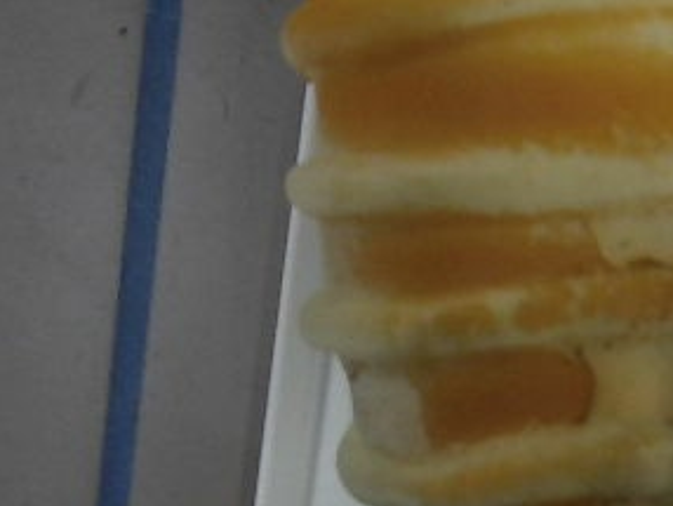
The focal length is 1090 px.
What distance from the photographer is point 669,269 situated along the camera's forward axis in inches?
5.11

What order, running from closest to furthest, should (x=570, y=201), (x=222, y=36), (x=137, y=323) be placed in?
(x=570, y=201) → (x=222, y=36) → (x=137, y=323)

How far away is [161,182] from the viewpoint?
30.3 centimetres

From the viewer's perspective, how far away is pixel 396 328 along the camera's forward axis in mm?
135

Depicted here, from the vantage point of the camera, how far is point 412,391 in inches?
5.42

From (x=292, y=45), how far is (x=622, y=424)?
0.065 meters

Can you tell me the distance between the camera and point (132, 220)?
309 millimetres

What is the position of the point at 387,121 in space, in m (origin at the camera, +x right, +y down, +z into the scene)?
(0.006, -0.016, 0.136)

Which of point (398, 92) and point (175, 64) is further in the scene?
point (175, 64)

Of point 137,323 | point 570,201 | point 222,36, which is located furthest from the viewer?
point 137,323

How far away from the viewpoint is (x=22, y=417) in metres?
0.337

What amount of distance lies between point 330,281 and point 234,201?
151 mm

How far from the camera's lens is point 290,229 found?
0.288 meters

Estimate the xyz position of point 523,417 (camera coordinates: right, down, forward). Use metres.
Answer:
(0.023, 0.020, 0.132)

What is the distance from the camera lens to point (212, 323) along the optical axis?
0.307 metres

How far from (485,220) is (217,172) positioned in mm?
174

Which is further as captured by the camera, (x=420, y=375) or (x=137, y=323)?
(x=137, y=323)

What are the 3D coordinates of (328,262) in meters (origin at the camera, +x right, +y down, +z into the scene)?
(-0.001, 0.001, 0.147)

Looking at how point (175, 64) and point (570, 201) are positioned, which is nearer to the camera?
point (570, 201)

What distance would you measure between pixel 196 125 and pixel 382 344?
0.557 feet

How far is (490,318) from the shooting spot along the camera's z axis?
0.426ft

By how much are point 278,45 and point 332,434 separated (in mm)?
103

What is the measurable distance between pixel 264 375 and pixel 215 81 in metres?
0.080
